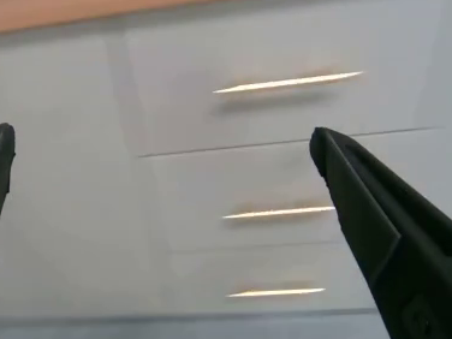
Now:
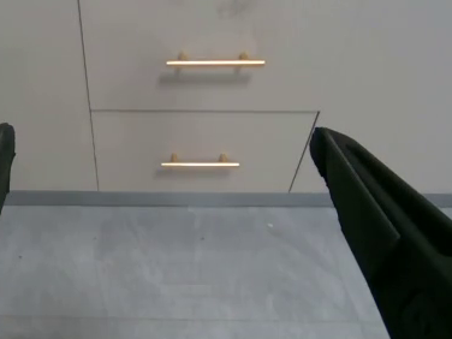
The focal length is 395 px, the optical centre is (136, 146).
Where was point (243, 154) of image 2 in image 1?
[322, 285]
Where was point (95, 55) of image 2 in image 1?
[166, 219]
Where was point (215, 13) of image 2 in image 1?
[279, 178]
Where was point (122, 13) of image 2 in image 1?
[189, 186]
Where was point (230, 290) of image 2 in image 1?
out of view
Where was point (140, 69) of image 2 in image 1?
[209, 225]
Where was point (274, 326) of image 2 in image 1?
out of view
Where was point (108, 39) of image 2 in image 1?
[178, 206]
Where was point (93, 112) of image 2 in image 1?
[167, 261]
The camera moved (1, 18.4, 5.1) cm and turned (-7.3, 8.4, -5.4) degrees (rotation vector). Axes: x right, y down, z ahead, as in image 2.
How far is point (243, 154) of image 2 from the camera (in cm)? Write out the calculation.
Same point in image 1: (322, 285)
Lens distortion: small
Without the rotation = (322, 285) rotated by (7.3, -8.4, 5.4) degrees = (240, 238)
Parallax in y = 238 - 154 = 84 px
Pixels from centre = 238 - 146 = 92 px
Depth = (focal length · move down - pixels from centre · move ahead) / parallax = (395 · 18.4 - 92 · 5.1) / 84 = (7268 - 469.2) / 84 = 6798.8 / 84 = 80.9 cm
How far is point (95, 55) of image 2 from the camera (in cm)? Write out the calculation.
Same point in image 1: (166, 219)
Lens distortion: small
Without the rotation = (166, 219) rotated by (7.3, -8.4, 5.4) degrees = (103, 168)
Parallax in y = 168 - 55 = 113 px
Pixels from centre = 168 - 146 = 22 px
Depth = (focal length · move down - pixels from centre · move ahead) / parallax = (395 · 18.4 - 22 · 5.1) / 113 = (7268 - 112.2) / 113 = 7155.8 / 113 = 63.3 cm
